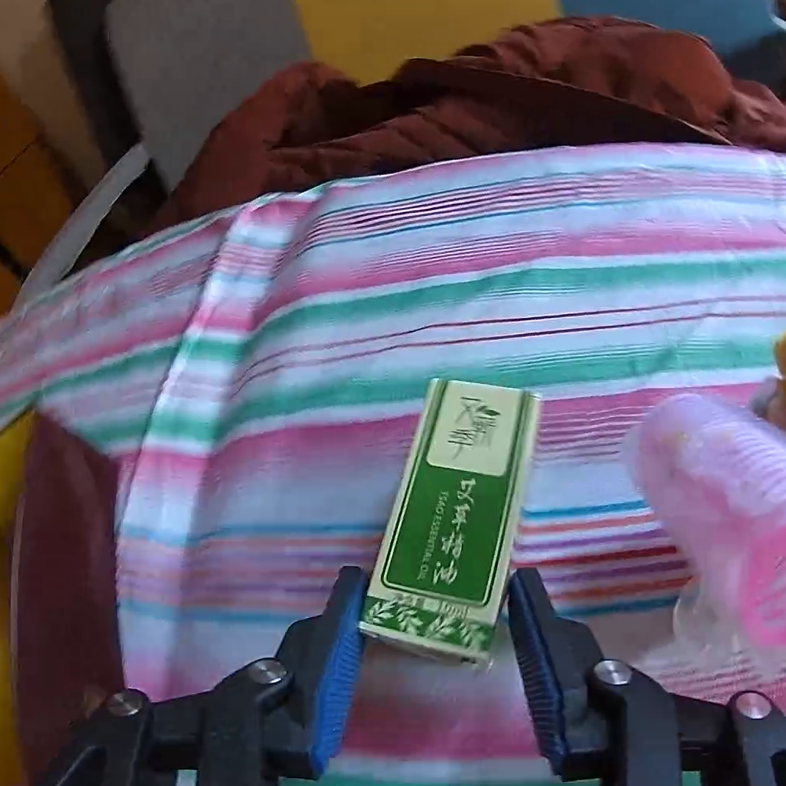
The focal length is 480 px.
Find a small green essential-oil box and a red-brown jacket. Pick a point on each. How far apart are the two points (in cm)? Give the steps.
Small green essential-oil box: pixel (455, 500), depth ~ 11.1 cm
Red-brown jacket: pixel (527, 85), depth ~ 27.3 cm
Difference across the image ~ 28.5 cm
Depth difference = 27.3 - 11.1 = 16.2 cm
Distance = sqrt(difference across the image**2 + depth difference**2) = sqrt(28.5**2 + 16.2**2) = 32.8 cm
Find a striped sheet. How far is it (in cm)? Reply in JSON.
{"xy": [605, 257], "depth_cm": 18.4}
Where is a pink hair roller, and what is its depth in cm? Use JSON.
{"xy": [763, 531], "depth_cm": 6.8}
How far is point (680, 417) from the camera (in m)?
0.101
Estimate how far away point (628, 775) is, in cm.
5.1
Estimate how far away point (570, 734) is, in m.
0.065
